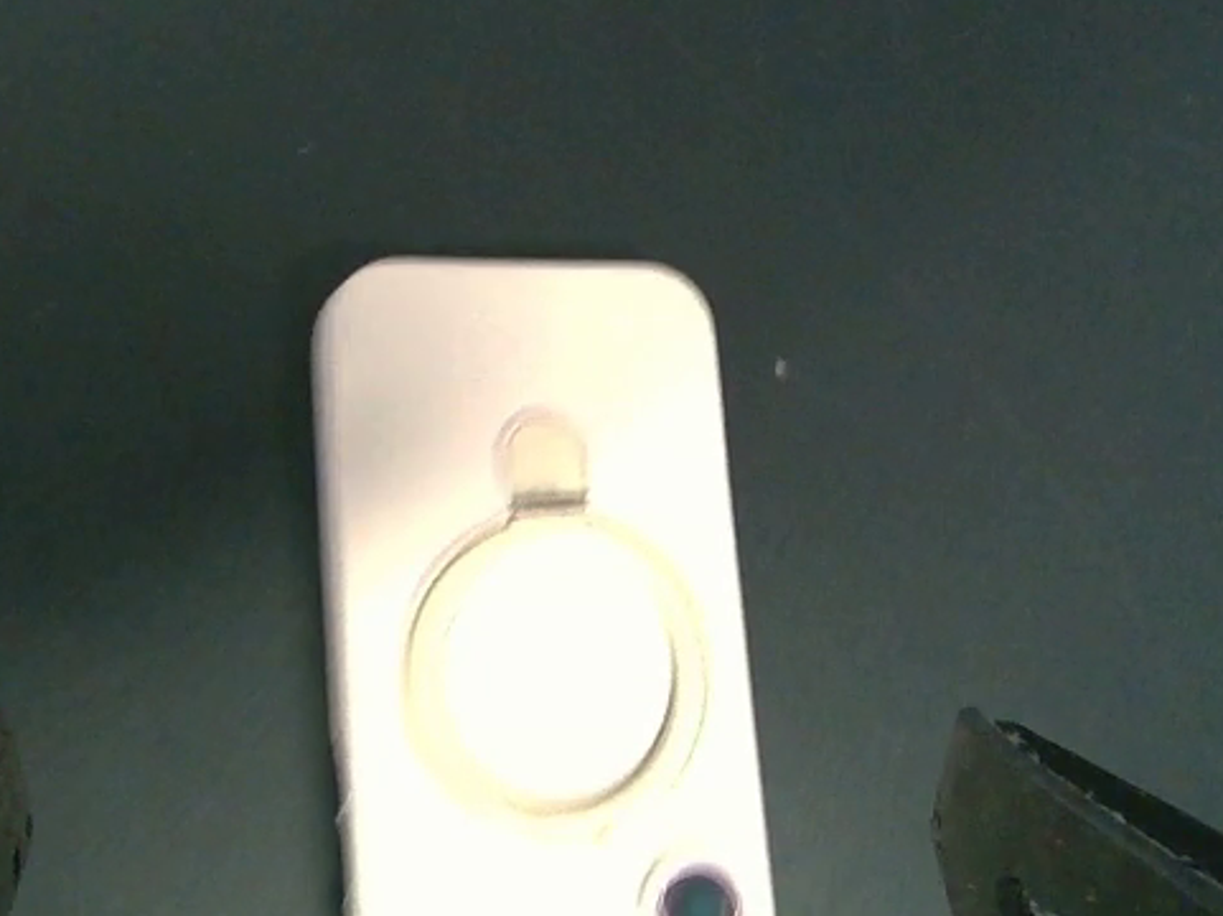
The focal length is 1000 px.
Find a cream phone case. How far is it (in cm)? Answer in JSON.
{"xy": [540, 695], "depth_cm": 17.1}
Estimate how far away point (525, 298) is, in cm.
18.1
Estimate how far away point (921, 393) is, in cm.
21.5
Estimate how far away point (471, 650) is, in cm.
16.9
